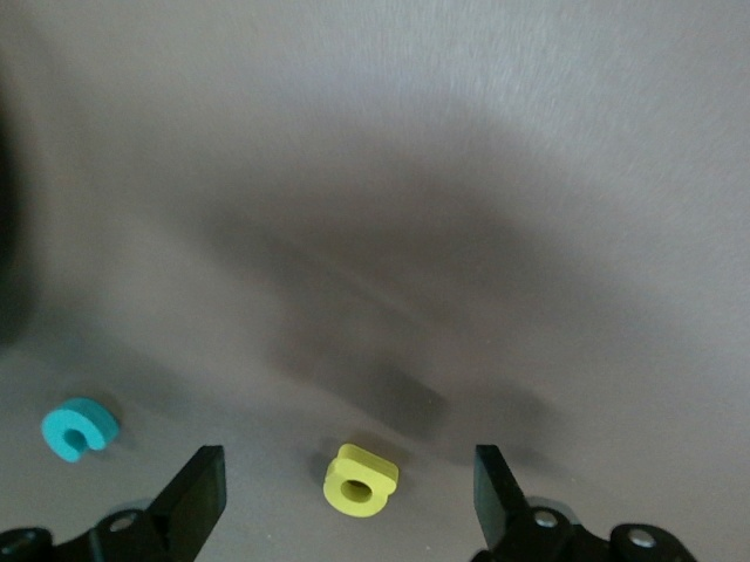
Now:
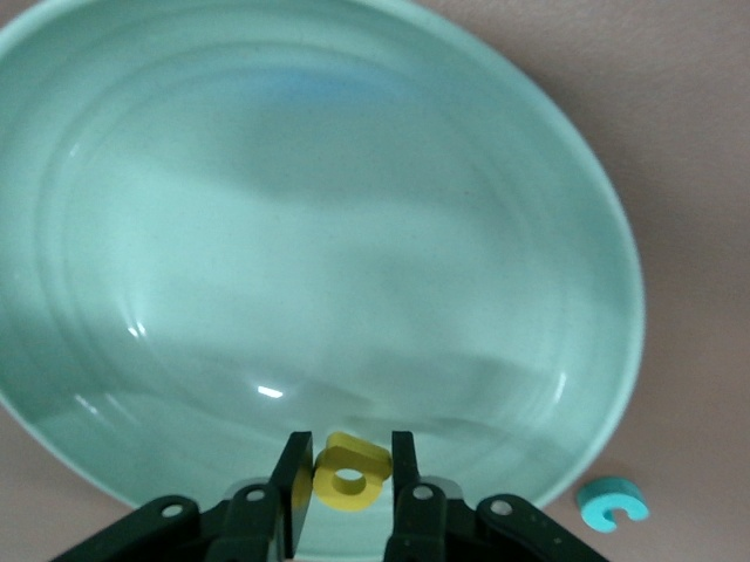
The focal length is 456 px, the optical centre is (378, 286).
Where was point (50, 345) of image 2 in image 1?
out of view
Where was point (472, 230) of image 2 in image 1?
out of view
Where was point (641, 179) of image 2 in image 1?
[40, 47]
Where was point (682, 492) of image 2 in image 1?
[160, 437]
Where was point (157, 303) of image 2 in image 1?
out of view
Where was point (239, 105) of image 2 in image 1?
out of view
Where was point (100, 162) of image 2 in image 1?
out of view
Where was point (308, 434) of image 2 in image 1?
on the gripper
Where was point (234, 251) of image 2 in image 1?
out of view
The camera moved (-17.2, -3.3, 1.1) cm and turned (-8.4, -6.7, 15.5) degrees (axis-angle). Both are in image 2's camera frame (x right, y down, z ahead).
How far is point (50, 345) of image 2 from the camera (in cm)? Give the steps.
In image 1: out of view, so can't triangulate
Depth by eye ≈ 15.5 cm
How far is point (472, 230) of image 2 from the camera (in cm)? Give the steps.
In image 1: out of view, so can't triangulate
Depth by eye ≈ 12.9 cm
